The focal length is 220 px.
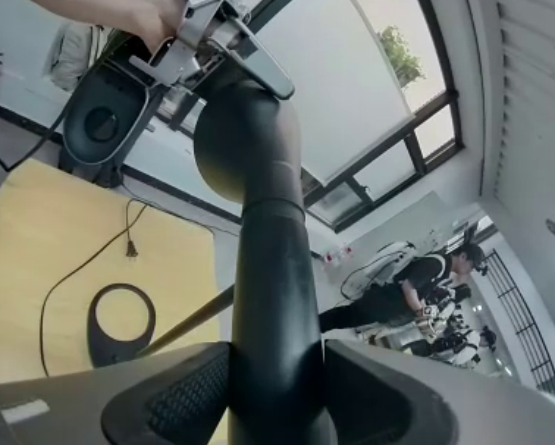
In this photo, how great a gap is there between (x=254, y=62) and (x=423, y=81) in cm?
243.0

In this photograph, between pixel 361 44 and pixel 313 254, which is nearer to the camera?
pixel 361 44

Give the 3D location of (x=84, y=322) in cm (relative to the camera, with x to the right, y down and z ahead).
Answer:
(-37.3, 18.8, 32.1)

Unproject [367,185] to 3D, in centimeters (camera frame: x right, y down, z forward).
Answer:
(114.8, -47.4, 269.7)

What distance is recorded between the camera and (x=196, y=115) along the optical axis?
161.4 cm

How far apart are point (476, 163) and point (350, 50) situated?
7.518 ft

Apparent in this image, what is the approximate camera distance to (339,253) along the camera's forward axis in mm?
2978

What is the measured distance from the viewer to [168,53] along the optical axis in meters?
0.19

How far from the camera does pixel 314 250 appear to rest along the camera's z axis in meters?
2.95

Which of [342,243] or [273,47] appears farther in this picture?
[342,243]

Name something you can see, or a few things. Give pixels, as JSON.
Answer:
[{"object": "black lamp", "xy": [270, 262]}]

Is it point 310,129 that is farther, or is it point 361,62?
point 310,129

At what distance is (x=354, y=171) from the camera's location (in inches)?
94.80

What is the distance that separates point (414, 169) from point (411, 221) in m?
0.69

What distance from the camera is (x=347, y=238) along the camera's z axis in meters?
3.10

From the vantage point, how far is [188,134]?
168.1 centimetres

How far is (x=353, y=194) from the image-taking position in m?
2.86
